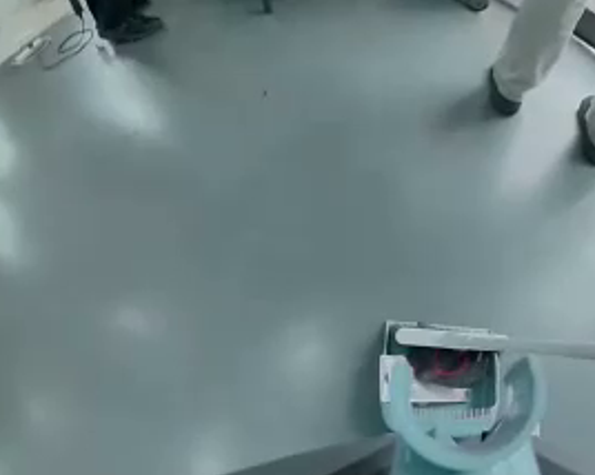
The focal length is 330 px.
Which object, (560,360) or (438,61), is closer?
(560,360)

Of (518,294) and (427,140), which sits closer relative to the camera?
(518,294)

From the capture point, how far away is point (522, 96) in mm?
882

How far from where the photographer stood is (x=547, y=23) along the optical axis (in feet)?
2.13

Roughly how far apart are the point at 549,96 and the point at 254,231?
109.8 centimetres

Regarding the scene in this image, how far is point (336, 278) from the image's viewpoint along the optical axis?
81.6cm

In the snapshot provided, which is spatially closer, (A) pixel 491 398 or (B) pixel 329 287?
(A) pixel 491 398

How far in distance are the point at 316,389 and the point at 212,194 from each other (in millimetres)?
601

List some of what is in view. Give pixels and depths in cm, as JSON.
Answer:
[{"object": "dark red packet", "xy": [449, 367], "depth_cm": 63.2}]

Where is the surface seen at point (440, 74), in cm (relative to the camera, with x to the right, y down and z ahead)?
(45.3, -59.3, 106.4)

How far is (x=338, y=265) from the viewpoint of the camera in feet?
2.72

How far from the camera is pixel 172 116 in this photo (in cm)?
121.1

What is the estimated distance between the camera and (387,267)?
0.80m

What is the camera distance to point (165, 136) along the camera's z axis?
1171 millimetres

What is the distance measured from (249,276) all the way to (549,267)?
768 millimetres

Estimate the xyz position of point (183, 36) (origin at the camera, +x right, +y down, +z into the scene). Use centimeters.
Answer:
(-54.2, -84.3, 145.9)

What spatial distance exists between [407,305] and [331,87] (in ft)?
2.52

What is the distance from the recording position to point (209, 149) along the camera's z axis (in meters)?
1.09
